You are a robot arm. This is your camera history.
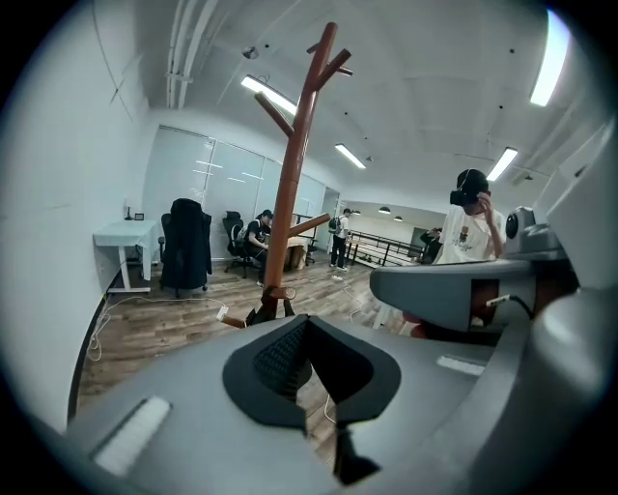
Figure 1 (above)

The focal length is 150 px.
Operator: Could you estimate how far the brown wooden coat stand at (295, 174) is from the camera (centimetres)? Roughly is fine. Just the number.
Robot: 21
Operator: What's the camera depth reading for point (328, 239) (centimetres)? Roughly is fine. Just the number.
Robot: 489
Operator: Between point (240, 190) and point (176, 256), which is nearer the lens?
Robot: point (176, 256)
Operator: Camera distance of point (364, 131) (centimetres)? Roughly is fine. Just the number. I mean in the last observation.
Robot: 291
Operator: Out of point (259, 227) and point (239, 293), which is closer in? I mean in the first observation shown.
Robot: point (239, 293)
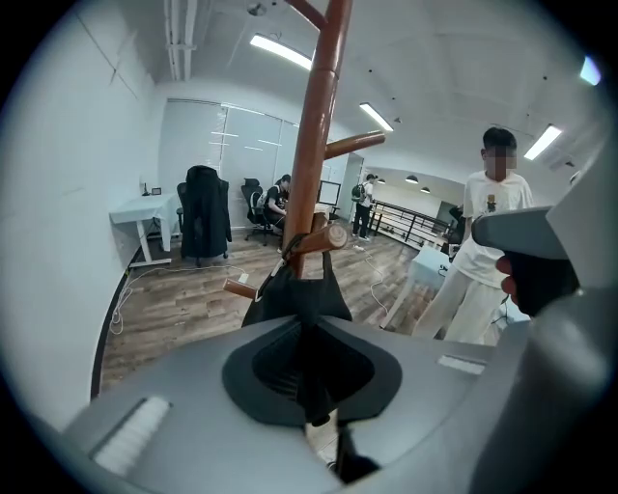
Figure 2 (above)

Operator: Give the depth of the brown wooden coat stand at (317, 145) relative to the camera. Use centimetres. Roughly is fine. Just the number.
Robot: 12
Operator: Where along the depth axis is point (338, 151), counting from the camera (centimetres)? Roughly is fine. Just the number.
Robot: 14
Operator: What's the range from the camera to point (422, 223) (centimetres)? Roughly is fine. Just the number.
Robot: 355
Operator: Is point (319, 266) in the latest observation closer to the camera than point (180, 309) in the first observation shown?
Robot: no
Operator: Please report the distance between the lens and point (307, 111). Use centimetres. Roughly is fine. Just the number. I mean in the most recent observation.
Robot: 11
